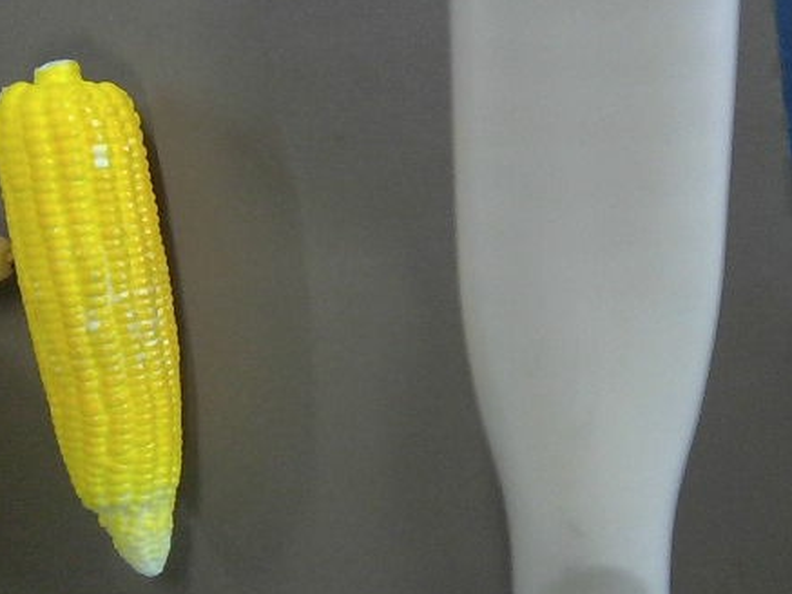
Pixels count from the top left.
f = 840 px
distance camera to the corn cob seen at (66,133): 28.3cm
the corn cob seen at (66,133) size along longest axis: 19.3cm
